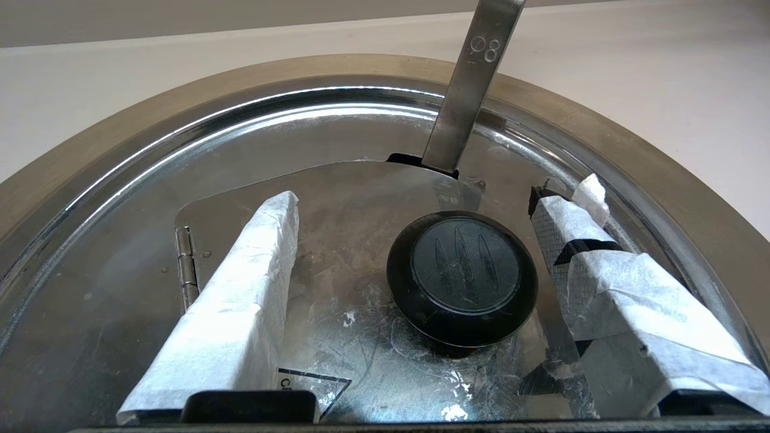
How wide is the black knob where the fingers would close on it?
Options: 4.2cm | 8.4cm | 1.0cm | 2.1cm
4.2cm
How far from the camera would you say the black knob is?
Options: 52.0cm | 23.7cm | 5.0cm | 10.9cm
10.9cm
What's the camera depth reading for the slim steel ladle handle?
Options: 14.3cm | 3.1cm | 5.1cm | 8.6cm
14.3cm
